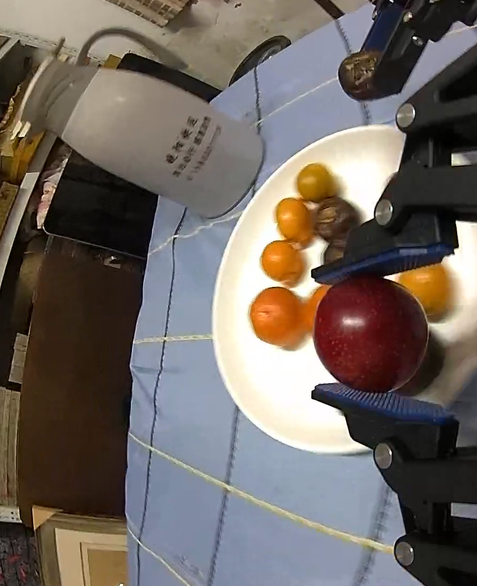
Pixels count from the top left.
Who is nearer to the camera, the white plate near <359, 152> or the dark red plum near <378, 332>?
The dark red plum.
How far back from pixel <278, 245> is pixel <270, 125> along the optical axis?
13.9 cm.
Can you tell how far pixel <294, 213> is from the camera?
27.4 cm.
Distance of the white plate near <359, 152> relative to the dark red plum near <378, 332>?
21.9 cm.
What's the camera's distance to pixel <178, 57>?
125.9 cm.
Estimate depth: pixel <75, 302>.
98.2 cm.
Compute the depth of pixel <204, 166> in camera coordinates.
37.1 cm.
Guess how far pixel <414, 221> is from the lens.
7.1 cm.
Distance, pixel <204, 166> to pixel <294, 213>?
15.4 cm.
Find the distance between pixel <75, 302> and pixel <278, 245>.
90.2 cm.
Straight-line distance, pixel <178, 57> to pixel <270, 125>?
127.0 cm.
